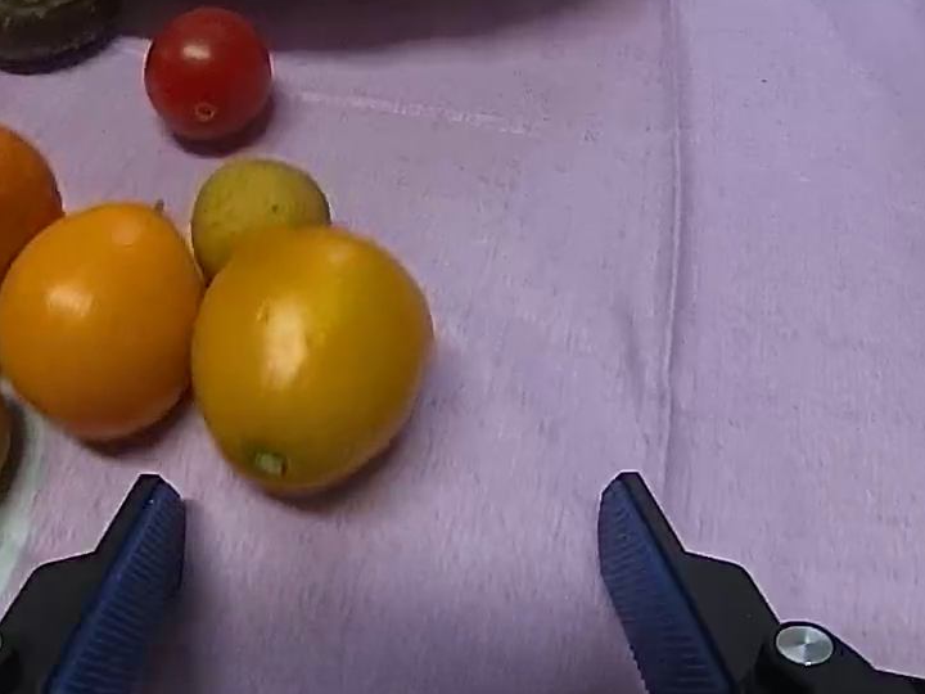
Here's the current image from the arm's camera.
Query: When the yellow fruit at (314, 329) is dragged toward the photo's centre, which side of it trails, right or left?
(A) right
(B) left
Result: B
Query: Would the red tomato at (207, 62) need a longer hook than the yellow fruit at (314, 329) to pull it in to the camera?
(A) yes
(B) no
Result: A
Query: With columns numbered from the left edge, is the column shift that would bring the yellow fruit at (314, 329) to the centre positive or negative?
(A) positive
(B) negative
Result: A
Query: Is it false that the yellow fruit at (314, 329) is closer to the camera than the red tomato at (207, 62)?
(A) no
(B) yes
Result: A
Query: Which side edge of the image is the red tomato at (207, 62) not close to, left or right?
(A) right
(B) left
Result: A
